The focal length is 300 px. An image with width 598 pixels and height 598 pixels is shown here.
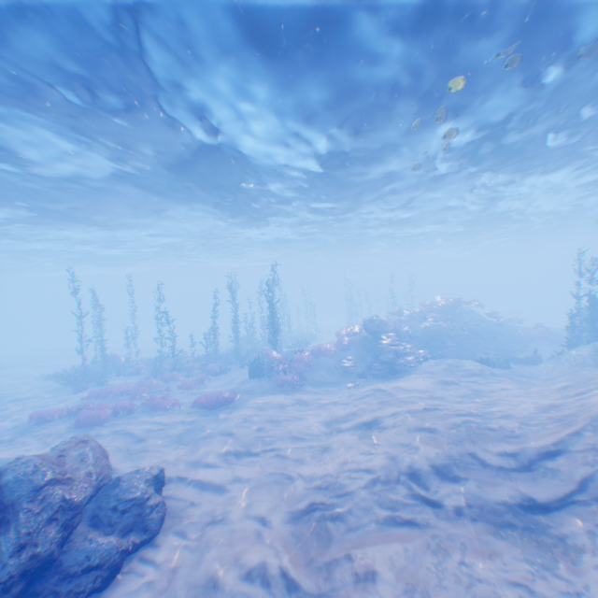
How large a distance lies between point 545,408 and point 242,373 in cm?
1803

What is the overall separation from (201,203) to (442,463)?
20.8m

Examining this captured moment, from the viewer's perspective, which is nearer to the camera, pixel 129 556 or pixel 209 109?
pixel 129 556

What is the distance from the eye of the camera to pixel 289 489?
27.4 ft

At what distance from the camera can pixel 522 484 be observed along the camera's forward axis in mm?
6750

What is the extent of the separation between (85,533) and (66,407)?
13.9 m

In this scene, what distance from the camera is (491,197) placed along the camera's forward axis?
80.8 feet

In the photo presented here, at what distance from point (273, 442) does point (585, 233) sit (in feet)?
197

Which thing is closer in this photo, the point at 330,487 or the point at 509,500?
the point at 509,500

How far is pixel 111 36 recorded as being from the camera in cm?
790

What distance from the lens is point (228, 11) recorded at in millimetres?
7410

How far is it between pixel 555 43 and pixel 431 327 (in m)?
17.4

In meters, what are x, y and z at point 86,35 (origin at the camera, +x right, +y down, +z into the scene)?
(-5.55, -6.89, 7.80)

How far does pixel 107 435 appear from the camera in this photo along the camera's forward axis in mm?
13078

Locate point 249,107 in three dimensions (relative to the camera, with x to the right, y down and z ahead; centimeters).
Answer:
(-187, -714, 1117)

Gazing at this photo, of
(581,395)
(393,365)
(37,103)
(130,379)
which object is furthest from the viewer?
(130,379)

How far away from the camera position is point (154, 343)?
145 feet

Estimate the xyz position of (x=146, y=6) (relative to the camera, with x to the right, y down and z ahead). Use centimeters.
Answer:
(-365, -700, 714)

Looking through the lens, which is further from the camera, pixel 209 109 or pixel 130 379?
pixel 130 379

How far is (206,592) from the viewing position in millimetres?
5594

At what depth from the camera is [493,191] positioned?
75.2ft

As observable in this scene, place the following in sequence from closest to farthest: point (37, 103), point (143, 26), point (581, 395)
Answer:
point (143, 26) → point (581, 395) → point (37, 103)

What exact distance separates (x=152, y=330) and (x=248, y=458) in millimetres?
65455
